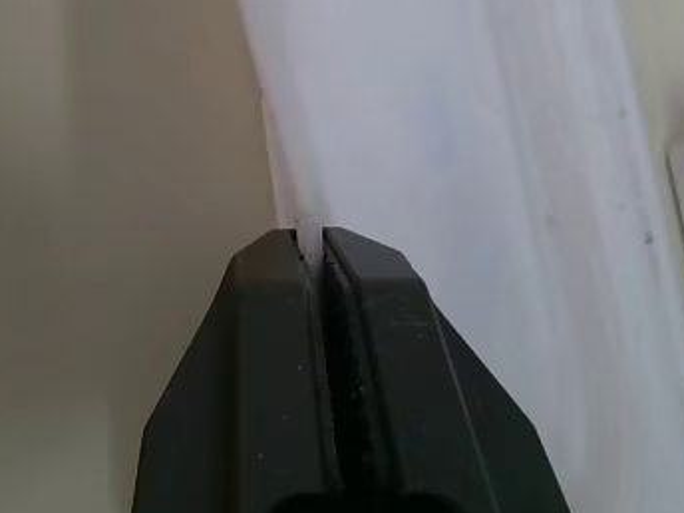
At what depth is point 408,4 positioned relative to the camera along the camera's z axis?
13.5 cm

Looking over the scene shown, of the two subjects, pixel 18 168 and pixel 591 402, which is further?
pixel 591 402

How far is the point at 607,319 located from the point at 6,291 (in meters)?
0.11

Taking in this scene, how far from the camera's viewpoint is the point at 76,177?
10.5 cm

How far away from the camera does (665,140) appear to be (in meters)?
0.18

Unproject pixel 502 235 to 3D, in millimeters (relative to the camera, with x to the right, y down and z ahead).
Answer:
(27, -4, 141)

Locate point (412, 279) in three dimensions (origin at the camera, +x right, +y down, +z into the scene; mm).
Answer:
(7, 2, 79)

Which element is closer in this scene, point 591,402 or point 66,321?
point 66,321

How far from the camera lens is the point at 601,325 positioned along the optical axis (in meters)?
0.15

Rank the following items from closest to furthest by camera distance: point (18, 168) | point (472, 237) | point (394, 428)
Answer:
point (394, 428) → point (18, 168) → point (472, 237)

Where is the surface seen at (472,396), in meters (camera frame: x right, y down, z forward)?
(0.011, 0.012, 0.070)

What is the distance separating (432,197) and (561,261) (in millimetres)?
33

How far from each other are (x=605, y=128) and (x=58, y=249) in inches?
4.39

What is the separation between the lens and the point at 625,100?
0.17 metres

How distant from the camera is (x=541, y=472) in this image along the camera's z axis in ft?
0.22

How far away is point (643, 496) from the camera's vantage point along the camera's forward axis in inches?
6.14

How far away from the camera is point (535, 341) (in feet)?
0.47

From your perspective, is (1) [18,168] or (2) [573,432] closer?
(1) [18,168]

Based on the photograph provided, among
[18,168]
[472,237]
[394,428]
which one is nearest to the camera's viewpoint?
[394,428]

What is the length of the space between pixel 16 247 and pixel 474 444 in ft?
0.21

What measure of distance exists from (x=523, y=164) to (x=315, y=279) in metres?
0.07

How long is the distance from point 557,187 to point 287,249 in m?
0.08

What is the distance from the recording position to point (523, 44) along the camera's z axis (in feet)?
0.50
